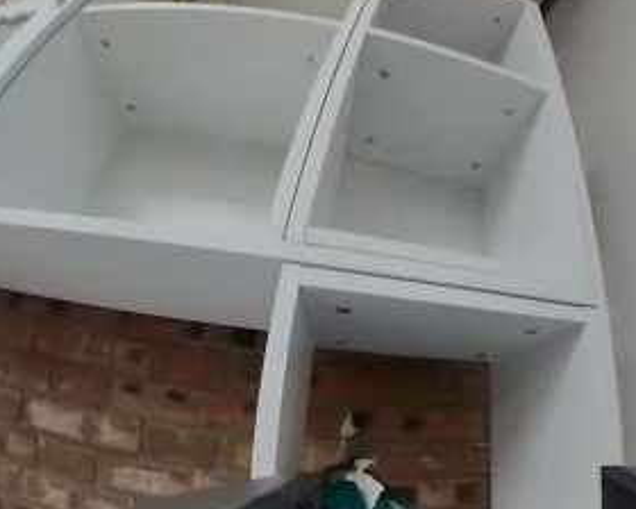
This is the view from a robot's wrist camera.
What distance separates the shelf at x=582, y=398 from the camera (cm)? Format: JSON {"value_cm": 23.0}
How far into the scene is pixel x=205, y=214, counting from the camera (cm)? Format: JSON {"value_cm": 59.7}
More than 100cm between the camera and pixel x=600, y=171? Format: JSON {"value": false}
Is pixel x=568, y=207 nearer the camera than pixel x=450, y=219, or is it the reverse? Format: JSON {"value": "pixel x=568, y=207"}
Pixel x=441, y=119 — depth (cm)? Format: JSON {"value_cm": 50.0}
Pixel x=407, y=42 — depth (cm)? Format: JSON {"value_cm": 41.0}
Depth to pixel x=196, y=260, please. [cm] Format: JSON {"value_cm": 30.8}
